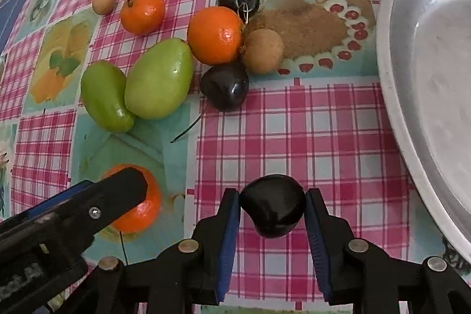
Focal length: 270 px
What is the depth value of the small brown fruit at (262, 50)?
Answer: Approximately 14.2 centimeters.
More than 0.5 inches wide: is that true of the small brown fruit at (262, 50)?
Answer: Yes.
